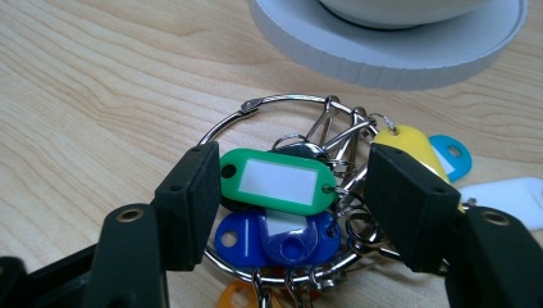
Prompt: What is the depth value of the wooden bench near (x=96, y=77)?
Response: It's roughly 153 mm from the lens.

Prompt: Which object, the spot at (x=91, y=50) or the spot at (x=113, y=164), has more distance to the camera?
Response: The spot at (x=91, y=50) is deeper.

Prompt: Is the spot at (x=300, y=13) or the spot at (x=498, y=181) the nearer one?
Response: It looks like the spot at (x=498, y=181) is nearer.

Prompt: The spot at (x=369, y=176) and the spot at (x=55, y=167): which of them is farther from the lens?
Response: the spot at (x=55, y=167)

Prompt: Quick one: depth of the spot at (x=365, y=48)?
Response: Somewhere near 144 mm.

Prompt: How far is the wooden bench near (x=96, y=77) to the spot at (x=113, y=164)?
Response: Approximately 59 mm.

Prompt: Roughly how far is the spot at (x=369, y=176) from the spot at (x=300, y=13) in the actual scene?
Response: I'd say 111 mm.

